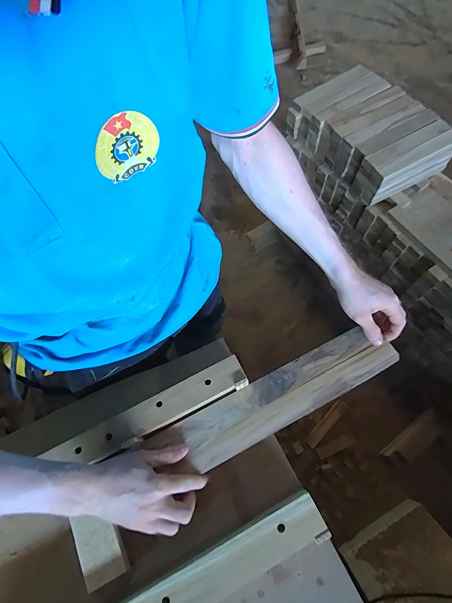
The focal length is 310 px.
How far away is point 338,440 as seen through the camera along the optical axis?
1183 mm

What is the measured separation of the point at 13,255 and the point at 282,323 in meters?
1.231

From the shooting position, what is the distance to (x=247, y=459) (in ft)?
1.500

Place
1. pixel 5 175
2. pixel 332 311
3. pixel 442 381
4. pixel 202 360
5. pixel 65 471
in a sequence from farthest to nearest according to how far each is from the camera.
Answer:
pixel 332 311 > pixel 442 381 > pixel 202 360 > pixel 65 471 > pixel 5 175

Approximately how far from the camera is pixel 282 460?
453mm

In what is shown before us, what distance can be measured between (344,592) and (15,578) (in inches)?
16.74

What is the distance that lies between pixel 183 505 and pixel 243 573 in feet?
0.327

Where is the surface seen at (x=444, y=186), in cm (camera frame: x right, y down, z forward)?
(60.6, -32.0, 87.0)

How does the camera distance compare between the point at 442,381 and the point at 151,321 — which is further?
the point at 442,381

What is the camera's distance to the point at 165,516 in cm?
38.7

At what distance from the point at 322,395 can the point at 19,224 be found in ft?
1.408

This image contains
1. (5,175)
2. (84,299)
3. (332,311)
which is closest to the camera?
(5,175)

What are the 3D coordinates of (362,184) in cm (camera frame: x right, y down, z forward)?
(36.6, -31.3, 83.9)

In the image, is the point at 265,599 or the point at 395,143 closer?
the point at 265,599

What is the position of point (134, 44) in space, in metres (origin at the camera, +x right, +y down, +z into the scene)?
(-0.053, -0.149, 0.182)

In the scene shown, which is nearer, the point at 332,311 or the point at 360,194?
the point at 360,194

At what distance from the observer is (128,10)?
0.171m

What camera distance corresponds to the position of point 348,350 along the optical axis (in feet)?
1.622

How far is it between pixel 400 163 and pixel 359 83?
0.318m

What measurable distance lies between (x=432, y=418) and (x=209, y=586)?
3.259ft

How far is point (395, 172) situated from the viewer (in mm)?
757

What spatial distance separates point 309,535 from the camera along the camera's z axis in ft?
1.241

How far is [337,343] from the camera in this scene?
0.497 metres
